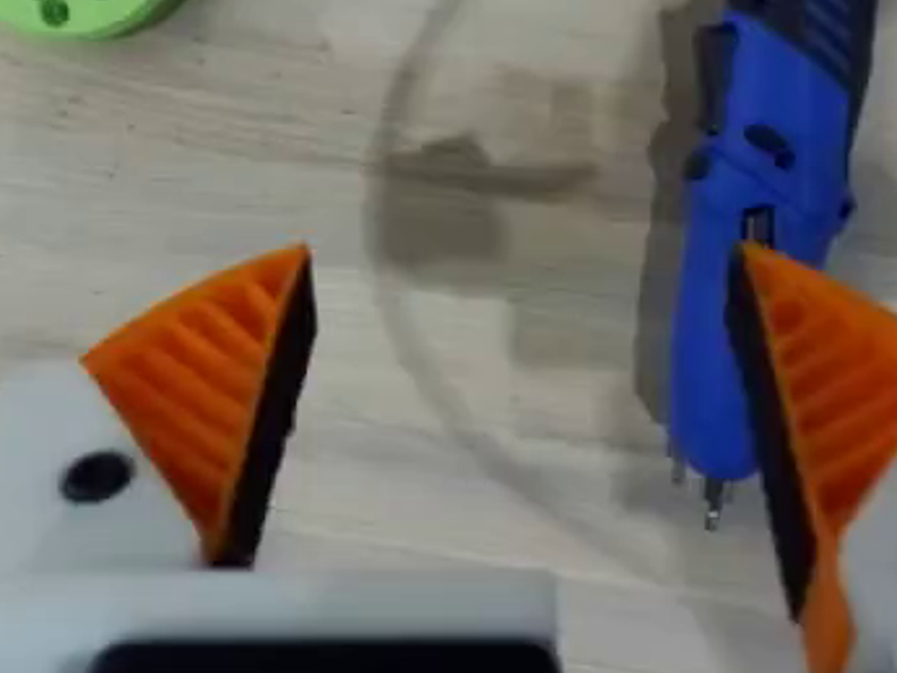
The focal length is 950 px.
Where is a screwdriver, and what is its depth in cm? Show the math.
Location: (770, 110)
Edges: (684, 178), (852, 197)
Apparent size = √((852 − 684)² + (197 − 178)²) = 169 px
True size ≈ 5.3 cm
Depth = focal length × true size ÷ apparent size = 950 × 5.3 ÷ 169 = 29.8 cm
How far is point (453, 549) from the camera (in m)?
0.372
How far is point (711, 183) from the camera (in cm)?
29.9
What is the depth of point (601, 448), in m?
0.359
